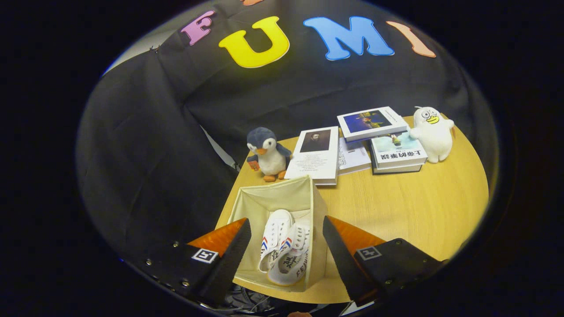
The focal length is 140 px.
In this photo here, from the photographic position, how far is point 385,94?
505 mm

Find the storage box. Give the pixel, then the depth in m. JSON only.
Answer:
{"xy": [265, 198], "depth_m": 0.361}

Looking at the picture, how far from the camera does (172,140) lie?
649mm

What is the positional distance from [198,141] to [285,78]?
690 mm

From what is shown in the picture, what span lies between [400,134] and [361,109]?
329 millimetres

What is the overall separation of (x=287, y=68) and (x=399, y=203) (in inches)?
29.18

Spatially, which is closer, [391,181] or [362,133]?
[391,181]

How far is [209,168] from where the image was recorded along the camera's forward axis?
87.5 cm

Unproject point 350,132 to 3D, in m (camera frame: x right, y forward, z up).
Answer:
(0.217, 0.445, 0.123)

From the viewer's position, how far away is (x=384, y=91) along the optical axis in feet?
1.62

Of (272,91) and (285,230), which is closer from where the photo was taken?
(285,230)

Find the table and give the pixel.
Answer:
(418,211)

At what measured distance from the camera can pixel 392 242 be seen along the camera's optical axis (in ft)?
0.22

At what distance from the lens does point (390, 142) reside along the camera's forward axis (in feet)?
1.22

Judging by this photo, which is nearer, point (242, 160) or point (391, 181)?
point (391, 181)

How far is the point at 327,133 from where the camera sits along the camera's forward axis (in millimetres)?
550

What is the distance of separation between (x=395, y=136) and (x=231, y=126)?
34.22 inches

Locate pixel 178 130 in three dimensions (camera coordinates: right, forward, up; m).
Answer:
(-0.660, 0.681, 0.238)

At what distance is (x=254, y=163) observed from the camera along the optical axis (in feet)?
1.84
